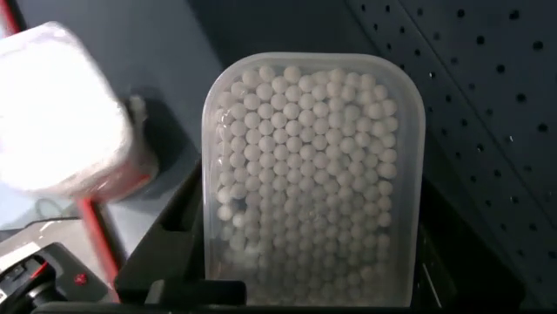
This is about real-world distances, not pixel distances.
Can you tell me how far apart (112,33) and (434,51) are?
284 mm

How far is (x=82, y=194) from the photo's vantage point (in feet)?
0.533

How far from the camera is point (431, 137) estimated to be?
285mm

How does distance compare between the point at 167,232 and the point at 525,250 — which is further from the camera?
the point at 525,250

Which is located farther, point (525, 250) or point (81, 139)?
point (525, 250)

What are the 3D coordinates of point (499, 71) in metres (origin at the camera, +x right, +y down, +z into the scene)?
(0.165, -0.063, 0.212)

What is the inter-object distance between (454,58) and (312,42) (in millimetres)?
128

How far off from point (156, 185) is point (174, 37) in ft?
0.455

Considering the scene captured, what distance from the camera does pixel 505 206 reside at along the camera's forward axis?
251mm

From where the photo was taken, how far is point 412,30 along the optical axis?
256mm

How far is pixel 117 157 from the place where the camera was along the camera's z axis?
5.96 inches

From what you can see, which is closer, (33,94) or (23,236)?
(33,94)

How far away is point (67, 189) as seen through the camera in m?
0.146

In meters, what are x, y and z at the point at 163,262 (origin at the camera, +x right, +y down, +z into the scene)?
(-0.029, 0.027, 0.073)

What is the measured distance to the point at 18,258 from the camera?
2.543 ft

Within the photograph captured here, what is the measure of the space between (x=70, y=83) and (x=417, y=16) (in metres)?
0.265

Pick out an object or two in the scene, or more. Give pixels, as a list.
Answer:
- tub [314, 174]

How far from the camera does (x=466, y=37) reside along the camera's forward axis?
220 mm
